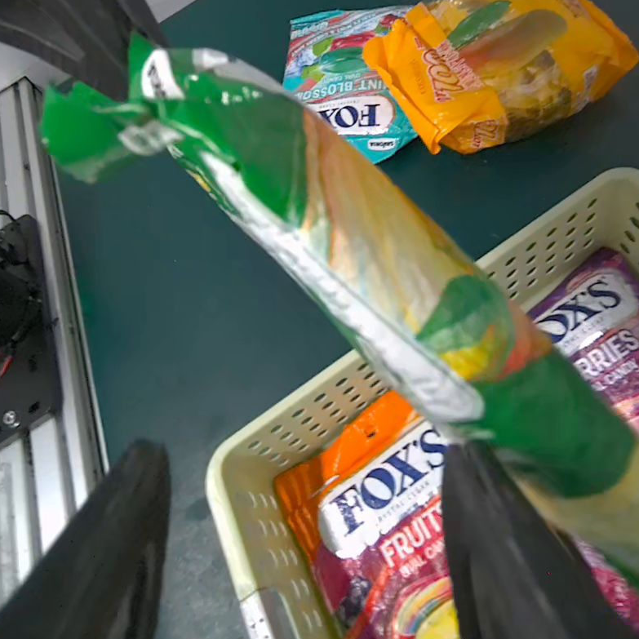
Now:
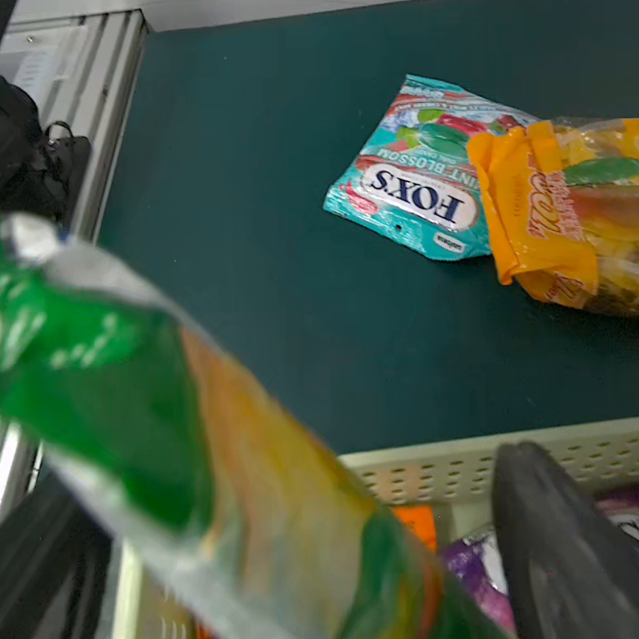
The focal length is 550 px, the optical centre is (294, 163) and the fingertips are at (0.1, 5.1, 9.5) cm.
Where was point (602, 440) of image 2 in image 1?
[548, 228]
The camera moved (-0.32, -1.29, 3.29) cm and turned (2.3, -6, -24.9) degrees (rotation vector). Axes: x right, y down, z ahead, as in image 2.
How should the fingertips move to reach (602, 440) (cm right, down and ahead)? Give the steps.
Same point in image 1: (548, 228)
Lens distortion: small, but non-square pixels can throw off triangulation
Depth by eye ~ 27.5 cm
Right of the camera ~ 15.4 cm
Down from the camera ~ 13.0 cm
Offset = (right, down, depth) - fingertips = (15.4, 13.0, 27.5) - (0.1, 5.1, 9.5) = (15.3, 7.9, 18.0) cm
Would the fingertips close on that exact spot? no
